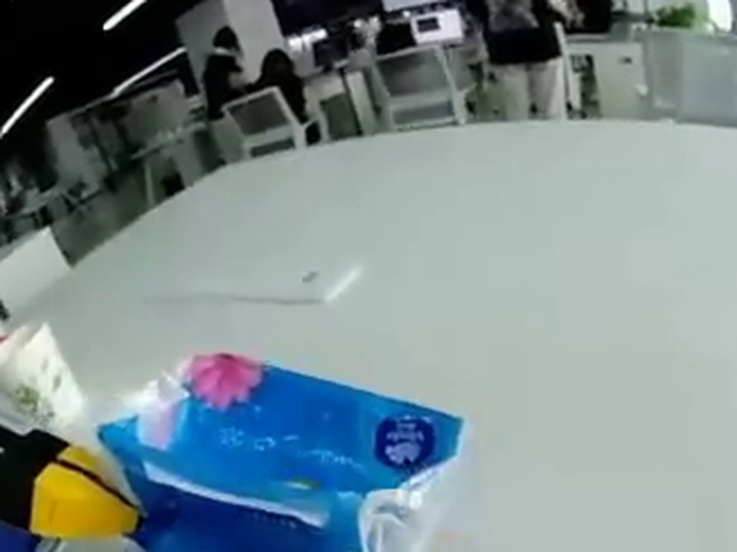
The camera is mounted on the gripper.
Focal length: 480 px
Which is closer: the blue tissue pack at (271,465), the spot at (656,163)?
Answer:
the blue tissue pack at (271,465)
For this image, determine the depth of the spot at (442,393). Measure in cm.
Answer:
approximately 25.4 cm
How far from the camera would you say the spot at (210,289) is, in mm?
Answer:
approximately 476 mm
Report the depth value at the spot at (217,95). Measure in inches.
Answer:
approximately 125.4 in
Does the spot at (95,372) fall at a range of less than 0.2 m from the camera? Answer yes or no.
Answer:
no
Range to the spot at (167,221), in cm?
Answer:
approximately 85.5 cm
